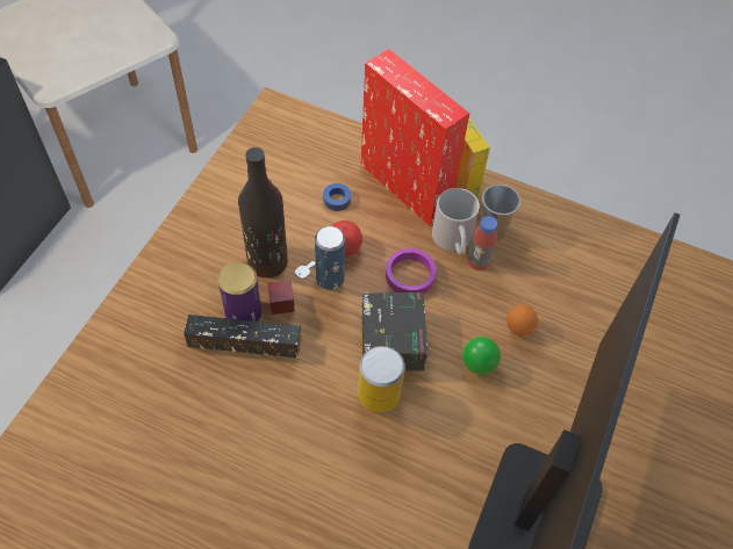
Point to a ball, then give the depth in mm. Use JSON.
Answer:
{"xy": [481, 355], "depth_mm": 1405}

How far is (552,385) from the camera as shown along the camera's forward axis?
1.448m

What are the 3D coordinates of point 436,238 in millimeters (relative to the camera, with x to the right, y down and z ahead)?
(135, -70, 1598)

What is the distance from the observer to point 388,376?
4.347ft

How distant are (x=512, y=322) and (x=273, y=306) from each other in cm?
42.9

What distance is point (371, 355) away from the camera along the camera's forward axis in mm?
1345

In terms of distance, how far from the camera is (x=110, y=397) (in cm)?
140.8

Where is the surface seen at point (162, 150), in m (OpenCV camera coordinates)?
(-0.675, -0.410, 2.762)

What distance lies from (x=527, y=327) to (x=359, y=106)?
1627 millimetres

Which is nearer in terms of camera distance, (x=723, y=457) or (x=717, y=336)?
(x=723, y=457)

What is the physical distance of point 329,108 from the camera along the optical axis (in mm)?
2894

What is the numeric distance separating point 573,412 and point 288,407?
0.492 meters

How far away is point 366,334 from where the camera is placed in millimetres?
1418

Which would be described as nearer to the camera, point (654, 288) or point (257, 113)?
point (654, 288)

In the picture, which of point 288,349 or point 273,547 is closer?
point 273,547

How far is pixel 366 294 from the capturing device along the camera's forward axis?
1.463 m

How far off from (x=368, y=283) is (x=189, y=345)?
0.346m

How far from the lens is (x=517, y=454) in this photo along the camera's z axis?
4.476 feet

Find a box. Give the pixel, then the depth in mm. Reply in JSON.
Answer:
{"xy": [410, 134], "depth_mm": 1497}
